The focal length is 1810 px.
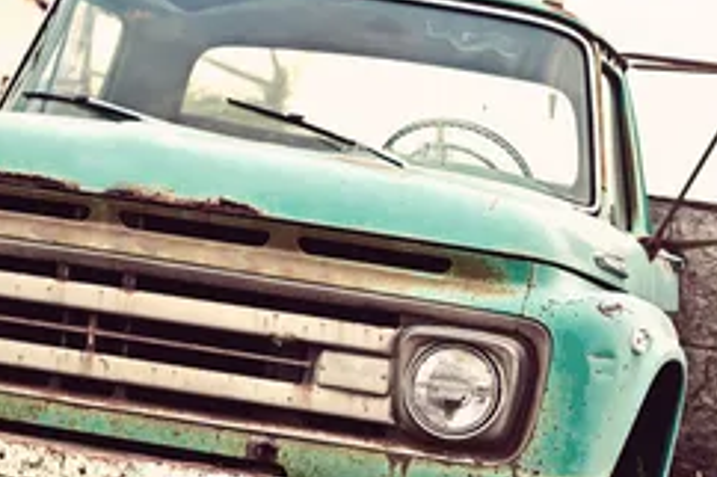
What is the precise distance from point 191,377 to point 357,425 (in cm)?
36

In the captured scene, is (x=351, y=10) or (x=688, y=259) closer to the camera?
(x=351, y=10)

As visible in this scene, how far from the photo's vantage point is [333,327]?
374cm

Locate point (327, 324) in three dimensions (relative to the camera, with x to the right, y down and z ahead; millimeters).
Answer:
(-64, 178, 3737)

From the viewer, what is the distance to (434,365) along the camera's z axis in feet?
12.3

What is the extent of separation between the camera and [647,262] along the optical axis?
516cm

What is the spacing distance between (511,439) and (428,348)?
0.26 meters

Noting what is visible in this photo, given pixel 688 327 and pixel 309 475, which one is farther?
pixel 688 327

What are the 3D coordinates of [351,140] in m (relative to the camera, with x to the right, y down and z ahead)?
(-0.02, -0.25, 4.68)

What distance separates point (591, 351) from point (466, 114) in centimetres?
150

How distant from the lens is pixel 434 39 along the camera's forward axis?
5.16 meters

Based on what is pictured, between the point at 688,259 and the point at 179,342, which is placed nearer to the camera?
the point at 179,342

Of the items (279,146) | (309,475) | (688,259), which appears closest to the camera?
(309,475)

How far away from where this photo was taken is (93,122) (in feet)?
14.1

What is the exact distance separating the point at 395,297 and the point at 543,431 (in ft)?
1.36

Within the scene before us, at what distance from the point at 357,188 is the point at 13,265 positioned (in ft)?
2.50

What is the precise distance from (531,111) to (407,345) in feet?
5.24

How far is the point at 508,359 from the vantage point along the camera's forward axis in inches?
147

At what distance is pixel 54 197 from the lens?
385 centimetres

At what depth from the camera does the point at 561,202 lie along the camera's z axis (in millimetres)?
4708

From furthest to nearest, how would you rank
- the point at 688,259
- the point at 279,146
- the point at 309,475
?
the point at 688,259, the point at 279,146, the point at 309,475

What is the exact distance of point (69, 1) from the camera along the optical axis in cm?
541

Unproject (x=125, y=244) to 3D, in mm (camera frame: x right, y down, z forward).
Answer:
(-485, 13, 3791)
